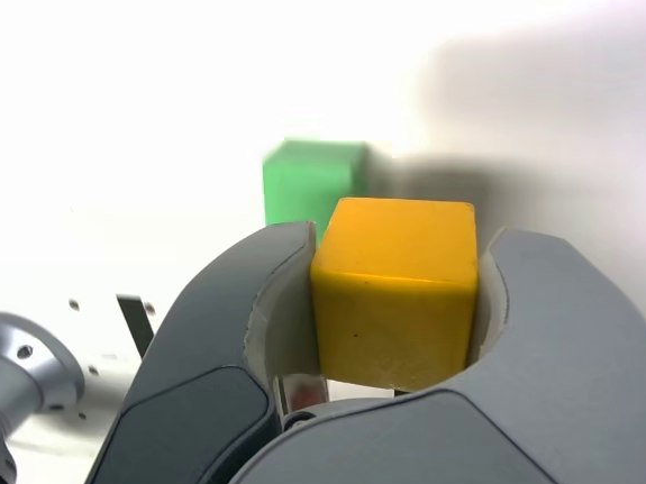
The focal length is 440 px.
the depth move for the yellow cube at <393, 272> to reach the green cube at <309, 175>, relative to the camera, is farther
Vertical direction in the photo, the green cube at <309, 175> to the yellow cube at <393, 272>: down.
